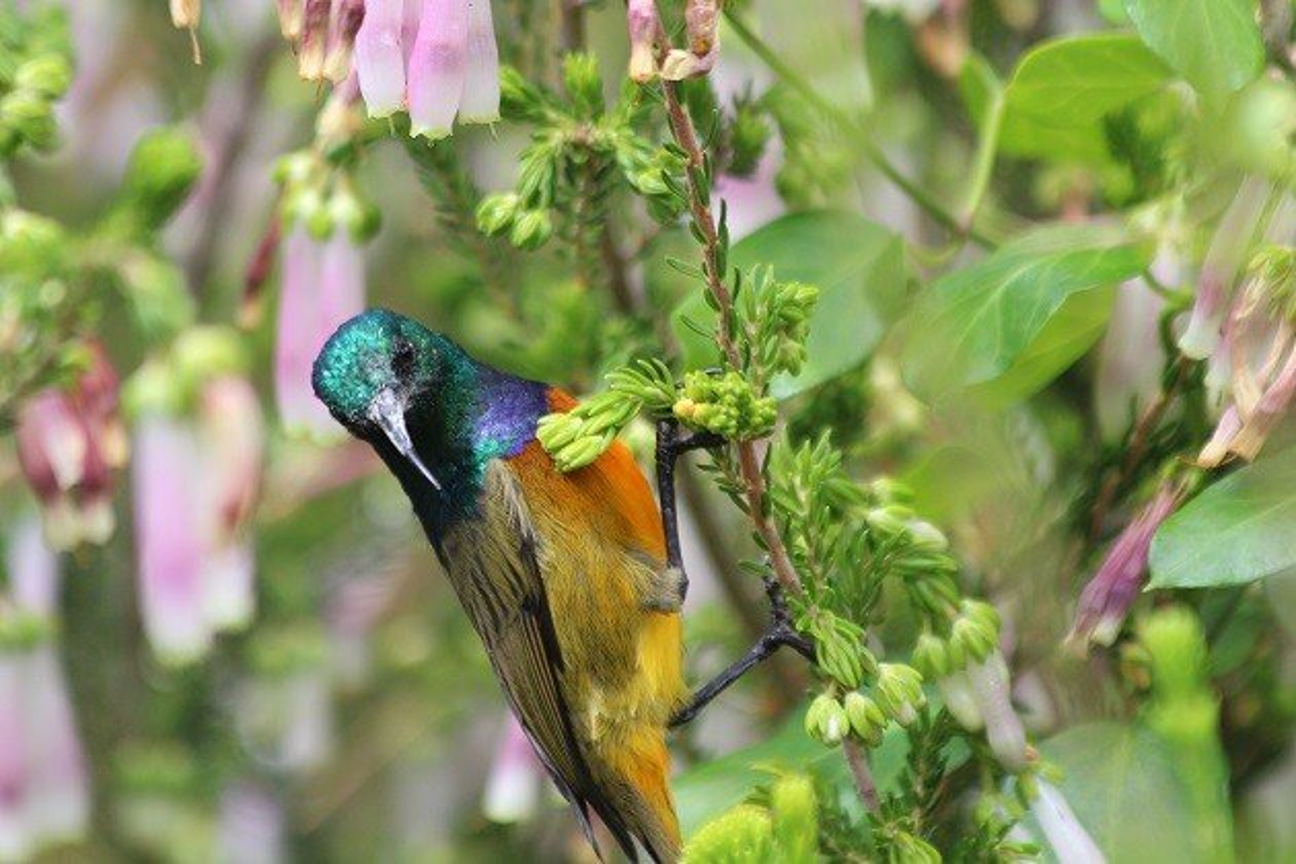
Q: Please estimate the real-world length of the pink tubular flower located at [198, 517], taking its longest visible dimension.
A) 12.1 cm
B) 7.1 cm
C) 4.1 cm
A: C
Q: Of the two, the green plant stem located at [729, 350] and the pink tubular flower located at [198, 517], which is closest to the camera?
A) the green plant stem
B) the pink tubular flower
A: A
